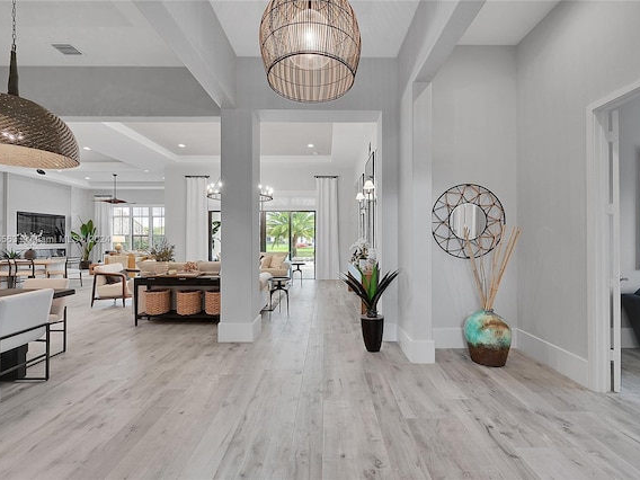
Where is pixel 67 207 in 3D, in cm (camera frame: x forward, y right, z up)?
(1317, -909, 115)

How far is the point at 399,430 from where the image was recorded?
2.18 m

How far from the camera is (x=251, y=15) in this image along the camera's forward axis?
131 inches

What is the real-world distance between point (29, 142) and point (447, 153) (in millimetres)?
3560

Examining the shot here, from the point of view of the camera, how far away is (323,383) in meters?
2.94

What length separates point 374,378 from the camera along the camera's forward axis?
304cm

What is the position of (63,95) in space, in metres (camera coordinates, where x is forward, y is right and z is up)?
(4.44, -3.10, 1.75)

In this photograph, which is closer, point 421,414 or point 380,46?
point 421,414

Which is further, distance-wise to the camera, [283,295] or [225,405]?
[283,295]

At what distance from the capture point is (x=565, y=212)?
10.2 feet

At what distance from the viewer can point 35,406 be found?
258 cm

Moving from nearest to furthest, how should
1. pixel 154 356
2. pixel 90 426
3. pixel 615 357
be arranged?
pixel 90 426 → pixel 615 357 → pixel 154 356

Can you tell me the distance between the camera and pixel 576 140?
2971mm

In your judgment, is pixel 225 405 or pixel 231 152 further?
pixel 231 152

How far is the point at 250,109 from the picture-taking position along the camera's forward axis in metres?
4.15

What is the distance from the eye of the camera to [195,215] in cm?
1012

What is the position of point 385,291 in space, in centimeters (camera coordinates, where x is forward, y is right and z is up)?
(413, 76, -59)

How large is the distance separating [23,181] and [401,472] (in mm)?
13773

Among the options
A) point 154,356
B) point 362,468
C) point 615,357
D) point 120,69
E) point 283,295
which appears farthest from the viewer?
point 283,295

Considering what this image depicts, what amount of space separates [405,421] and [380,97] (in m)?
3.35

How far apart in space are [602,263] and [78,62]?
5.72 metres

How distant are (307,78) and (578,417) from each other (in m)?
3.05

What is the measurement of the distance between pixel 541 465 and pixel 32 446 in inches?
109
